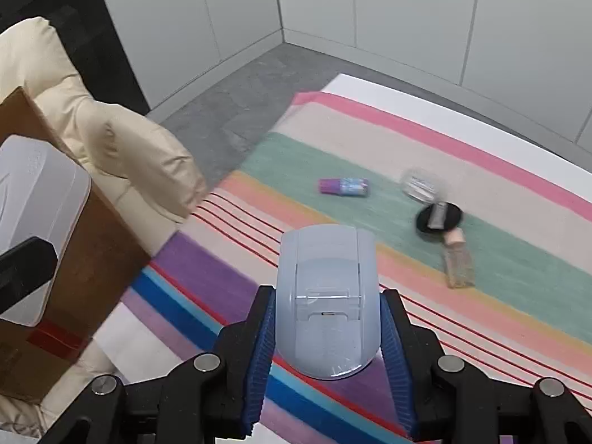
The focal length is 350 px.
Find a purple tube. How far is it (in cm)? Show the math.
Location: (345, 187)
Opposite edges: (318, 186), (368, 187)
Apparent span = sqrt((368 - 318)^2 + (187 - 186)^2) = 50 px
Real span: about 5.8 cm
Depth = focal length * real span / apparent span = 350 * 5.8 / 50 = 40.6 cm
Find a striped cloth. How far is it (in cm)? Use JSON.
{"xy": [554, 302], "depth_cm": 30.1}
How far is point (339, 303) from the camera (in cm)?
11.0
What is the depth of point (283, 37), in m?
1.53
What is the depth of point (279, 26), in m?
1.48
